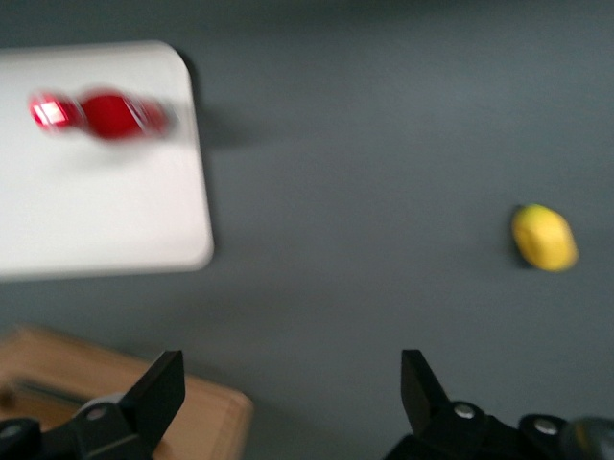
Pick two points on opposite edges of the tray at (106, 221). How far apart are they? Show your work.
Physical span ≈ 28.3 cm
Opposite edges: (95, 45), (107, 273)
Span in the image = √((107 − 95)² + (273 − 45)²) = 228 px
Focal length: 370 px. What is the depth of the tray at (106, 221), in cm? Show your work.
Depth = focal length × physical span / span in the image = 370 × 28.3 / 228 = 45.9 cm
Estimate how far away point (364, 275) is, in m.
0.491
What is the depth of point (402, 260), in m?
0.485
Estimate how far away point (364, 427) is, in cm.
55.2
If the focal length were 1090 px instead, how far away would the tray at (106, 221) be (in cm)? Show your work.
Depth = focal length × physical span / span in the image = 1090 × 28.3 / 228 = 135.3 cm
